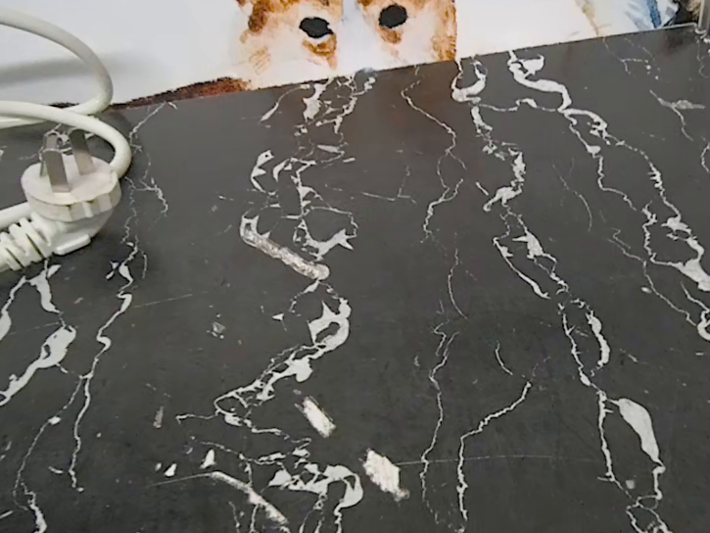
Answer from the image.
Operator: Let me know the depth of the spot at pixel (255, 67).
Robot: The spot at pixel (255, 67) sits about 47.1 centimeters away.
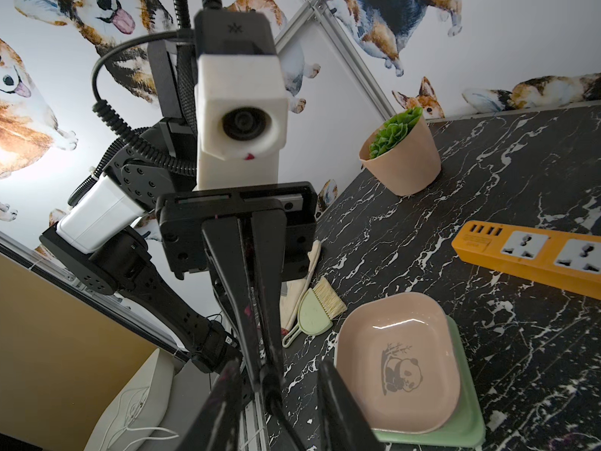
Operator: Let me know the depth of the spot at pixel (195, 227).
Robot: The spot at pixel (195, 227) sits about 13.3 centimeters away.
